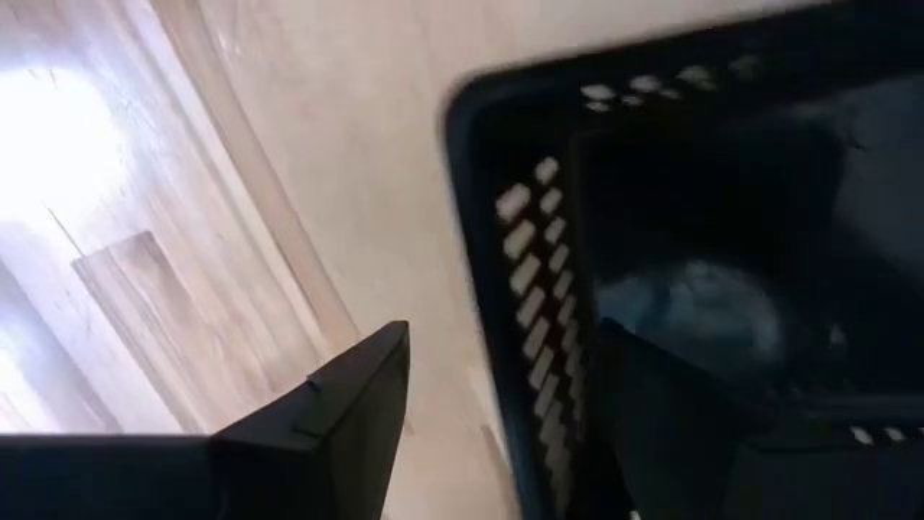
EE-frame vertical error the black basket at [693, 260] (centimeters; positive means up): +1.1
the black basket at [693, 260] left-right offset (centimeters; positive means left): -5.5
